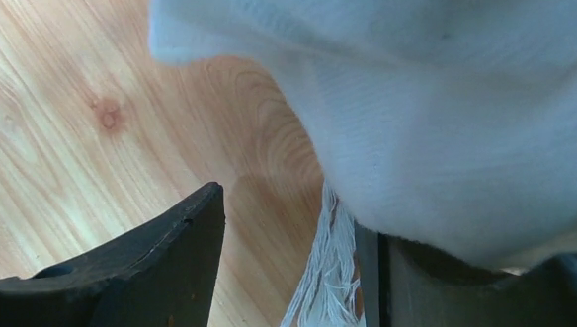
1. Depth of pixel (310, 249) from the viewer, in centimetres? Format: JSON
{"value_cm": 15.8}
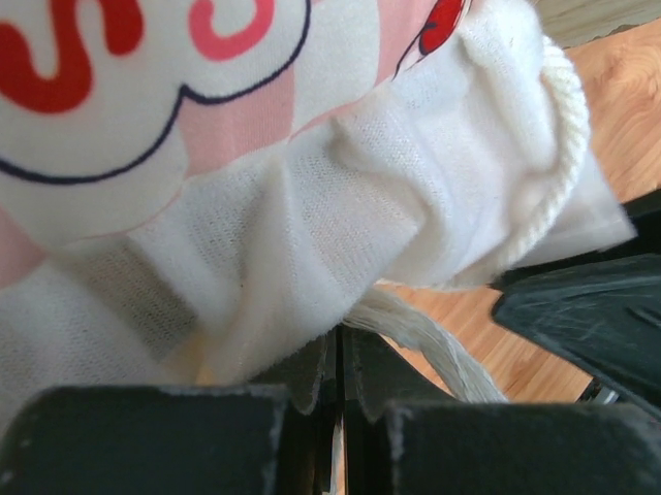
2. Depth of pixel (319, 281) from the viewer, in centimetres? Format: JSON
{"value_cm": 7.8}
